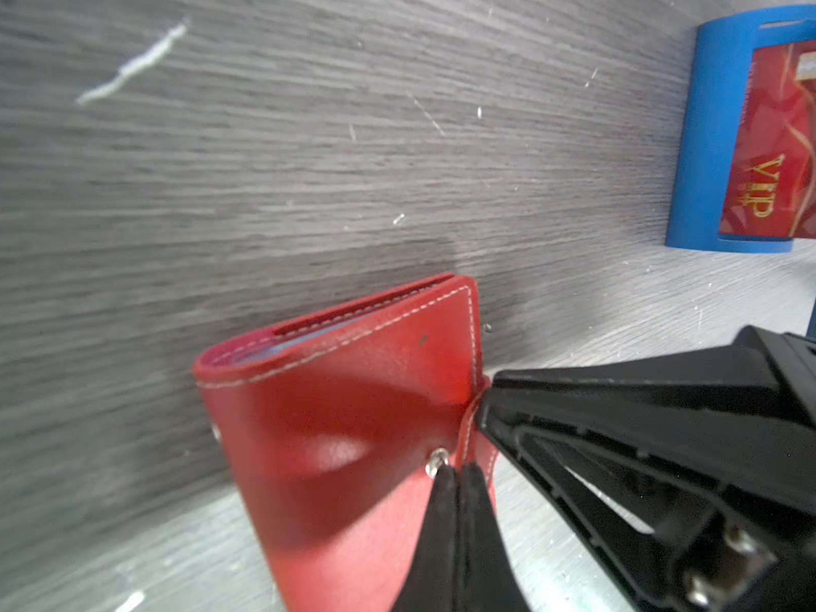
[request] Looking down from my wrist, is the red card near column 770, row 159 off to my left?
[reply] nope
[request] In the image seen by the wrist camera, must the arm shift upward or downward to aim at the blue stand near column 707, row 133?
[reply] up
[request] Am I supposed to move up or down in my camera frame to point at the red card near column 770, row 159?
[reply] up
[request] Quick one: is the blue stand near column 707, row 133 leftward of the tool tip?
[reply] nope
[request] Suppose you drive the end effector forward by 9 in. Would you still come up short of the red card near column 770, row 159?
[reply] nope
